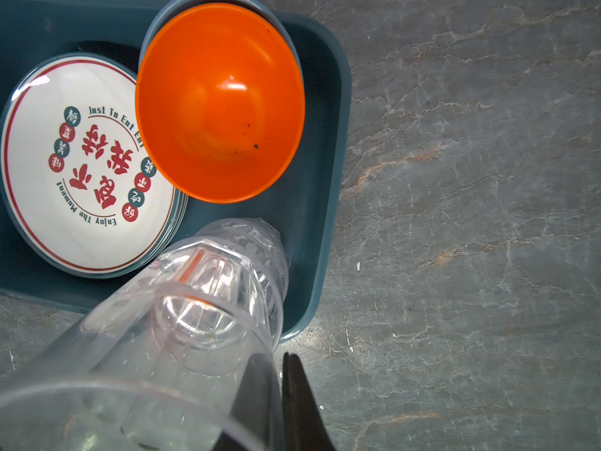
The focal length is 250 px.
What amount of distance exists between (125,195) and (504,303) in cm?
40.4

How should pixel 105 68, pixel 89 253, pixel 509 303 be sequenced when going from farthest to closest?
pixel 509 303 → pixel 89 253 → pixel 105 68

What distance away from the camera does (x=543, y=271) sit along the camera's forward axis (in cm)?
28.4

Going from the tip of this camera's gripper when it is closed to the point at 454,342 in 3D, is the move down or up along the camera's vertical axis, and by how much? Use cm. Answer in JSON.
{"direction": "down", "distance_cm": 6.7}

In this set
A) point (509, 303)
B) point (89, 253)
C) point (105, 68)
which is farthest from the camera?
point (509, 303)

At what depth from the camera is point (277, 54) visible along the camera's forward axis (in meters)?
0.155

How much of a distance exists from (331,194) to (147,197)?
0.181 m

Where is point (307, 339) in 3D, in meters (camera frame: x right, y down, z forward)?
(0.006, 0.122, 0.293)

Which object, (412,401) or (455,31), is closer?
(455,31)

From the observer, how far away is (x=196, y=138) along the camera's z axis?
18.3cm

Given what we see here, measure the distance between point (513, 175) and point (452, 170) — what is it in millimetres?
56

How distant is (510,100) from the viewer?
0.264 meters

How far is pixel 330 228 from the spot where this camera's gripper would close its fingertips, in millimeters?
125

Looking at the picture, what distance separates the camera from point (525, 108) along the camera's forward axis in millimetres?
265

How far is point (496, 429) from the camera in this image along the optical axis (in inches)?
12.06

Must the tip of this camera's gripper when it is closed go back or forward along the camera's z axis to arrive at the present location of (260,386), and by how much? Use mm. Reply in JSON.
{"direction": "back", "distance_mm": 18}

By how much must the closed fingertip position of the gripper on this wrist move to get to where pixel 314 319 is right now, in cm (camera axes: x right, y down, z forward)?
(2.6, 4.9, 19.6)

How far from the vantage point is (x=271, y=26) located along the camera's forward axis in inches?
5.91

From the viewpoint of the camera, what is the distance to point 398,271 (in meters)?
0.283

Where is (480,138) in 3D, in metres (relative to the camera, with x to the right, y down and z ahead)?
(0.172, -0.080, 0.268)

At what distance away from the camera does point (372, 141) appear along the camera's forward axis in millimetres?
266

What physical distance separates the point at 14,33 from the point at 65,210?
6.19 inches

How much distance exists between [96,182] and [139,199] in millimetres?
50

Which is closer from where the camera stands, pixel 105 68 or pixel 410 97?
pixel 105 68

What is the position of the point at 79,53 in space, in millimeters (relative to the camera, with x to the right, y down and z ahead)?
(-200, -146, 205)

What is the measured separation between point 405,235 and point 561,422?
250 mm

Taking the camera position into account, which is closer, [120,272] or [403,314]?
[120,272]
